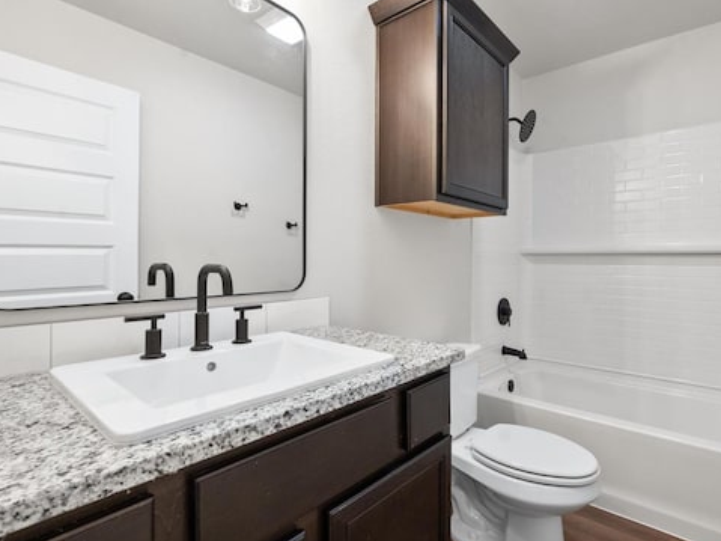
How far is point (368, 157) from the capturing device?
1.71 meters

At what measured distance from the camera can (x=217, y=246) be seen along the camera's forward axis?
128 centimetres

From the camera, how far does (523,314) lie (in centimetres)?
286

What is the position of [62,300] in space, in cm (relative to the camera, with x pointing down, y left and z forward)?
(7, 67, 102)

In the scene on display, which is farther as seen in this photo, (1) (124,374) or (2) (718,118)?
(2) (718,118)

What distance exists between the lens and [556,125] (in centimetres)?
274

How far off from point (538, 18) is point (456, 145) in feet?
4.09

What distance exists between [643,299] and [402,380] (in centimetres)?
218

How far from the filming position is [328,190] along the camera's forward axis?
1572 millimetres

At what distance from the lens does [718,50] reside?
211 cm

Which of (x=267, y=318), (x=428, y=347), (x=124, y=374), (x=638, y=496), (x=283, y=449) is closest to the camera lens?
(x=283, y=449)

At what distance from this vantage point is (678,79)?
225 centimetres

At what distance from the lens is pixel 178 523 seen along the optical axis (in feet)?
1.93

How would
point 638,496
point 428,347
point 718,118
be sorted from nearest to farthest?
point 428,347, point 638,496, point 718,118

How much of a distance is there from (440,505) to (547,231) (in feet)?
7.39

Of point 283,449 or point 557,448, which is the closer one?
point 283,449

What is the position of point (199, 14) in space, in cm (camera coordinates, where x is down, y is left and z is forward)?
(-75, 46, 127)

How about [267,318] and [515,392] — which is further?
[515,392]

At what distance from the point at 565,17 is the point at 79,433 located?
268cm

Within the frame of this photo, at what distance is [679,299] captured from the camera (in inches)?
87.4

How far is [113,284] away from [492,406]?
6.01 feet

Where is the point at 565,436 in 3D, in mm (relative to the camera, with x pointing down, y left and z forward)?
(816, -1013, 1931)

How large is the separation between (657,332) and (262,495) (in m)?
2.53
